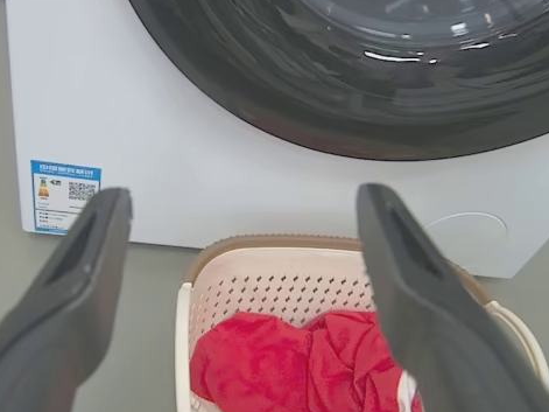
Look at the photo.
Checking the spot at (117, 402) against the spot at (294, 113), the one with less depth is the spot at (294, 113).
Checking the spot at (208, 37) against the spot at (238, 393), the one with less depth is the spot at (208, 37).
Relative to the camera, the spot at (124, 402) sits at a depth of 0.566 m.
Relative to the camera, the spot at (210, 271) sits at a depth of 0.533 m.
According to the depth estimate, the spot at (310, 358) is 0.579 m from the camera.
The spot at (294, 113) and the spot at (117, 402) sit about 0.319 m from each other.
